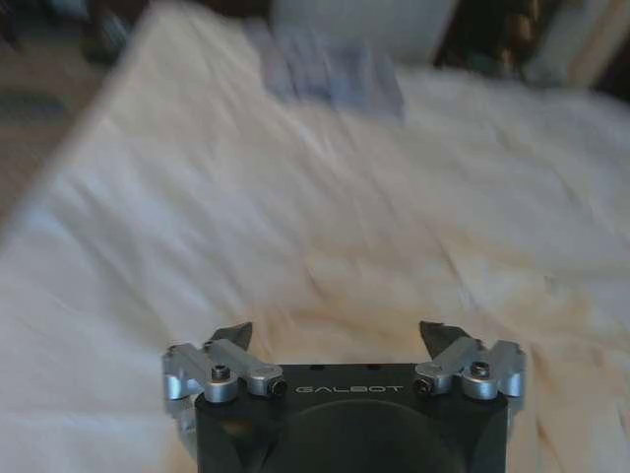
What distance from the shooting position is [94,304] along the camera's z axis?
1.195ft

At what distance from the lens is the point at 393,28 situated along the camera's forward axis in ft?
10.951

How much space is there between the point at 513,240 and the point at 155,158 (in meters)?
0.615

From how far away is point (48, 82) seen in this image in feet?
6.730

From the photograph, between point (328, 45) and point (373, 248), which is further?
point (328, 45)

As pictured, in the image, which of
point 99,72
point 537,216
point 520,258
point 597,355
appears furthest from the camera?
point 99,72

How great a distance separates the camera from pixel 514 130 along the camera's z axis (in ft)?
3.824

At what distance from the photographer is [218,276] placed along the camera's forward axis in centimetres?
44.3

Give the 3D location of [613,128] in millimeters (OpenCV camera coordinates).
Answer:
(1152, -437, 1502)

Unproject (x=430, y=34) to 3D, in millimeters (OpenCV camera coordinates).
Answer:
(1001, -1826, 3426)

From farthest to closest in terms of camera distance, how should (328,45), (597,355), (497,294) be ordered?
1. (328,45)
2. (497,294)
3. (597,355)

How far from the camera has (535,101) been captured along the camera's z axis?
147.9 centimetres

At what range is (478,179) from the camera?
848 mm

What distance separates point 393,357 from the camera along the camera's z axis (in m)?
0.412

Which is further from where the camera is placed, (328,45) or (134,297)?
(328,45)

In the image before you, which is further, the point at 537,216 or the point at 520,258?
the point at 537,216

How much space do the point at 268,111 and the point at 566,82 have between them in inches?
80.57

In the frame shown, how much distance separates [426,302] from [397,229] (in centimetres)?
15.9

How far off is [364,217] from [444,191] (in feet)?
0.774

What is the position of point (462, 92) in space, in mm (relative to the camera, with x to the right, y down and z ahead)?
(545, -562, 1460)

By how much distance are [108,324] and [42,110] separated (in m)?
1.970

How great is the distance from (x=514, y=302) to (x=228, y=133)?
54.4 cm

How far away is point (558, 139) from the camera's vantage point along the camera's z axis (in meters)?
1.101
